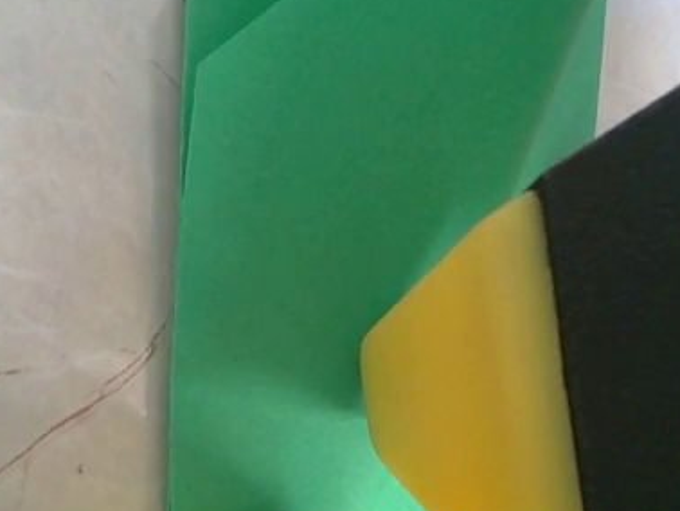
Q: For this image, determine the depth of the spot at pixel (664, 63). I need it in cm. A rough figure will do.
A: 16 centimeters
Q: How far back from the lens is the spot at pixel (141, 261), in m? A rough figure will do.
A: 0.08 meters
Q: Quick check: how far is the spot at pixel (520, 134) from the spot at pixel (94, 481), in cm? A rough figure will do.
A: 8 centimeters
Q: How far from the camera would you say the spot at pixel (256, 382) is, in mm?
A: 87 millimeters
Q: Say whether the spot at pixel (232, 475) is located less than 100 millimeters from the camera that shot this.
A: yep
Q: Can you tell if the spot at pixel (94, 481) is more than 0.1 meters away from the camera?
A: nope
